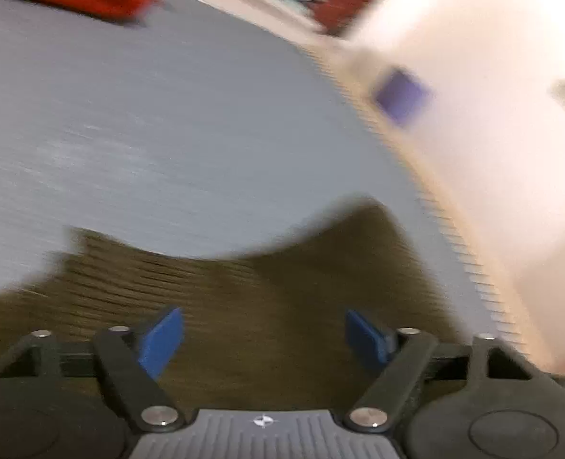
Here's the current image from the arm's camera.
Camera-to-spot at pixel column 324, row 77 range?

about 1.303m

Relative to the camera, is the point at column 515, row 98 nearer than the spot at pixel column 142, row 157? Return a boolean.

false

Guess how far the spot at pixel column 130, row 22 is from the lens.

about 0.665m

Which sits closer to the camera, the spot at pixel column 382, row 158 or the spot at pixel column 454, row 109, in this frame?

the spot at pixel column 382, row 158

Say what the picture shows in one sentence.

A black and blue gripper is held in front of rumpled dark cloth on a grey surface.

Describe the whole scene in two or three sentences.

A dark brownish piece of fabric lies bunched up on a plain grey surface, with a black gripper with blue parts in front of it. The surface has a pale edge running diagonally on the right, and beyond it is a whitish area with a blurry purple-blue object. Bits of something red show at the top of the picture.

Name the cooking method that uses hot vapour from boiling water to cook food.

Steaming

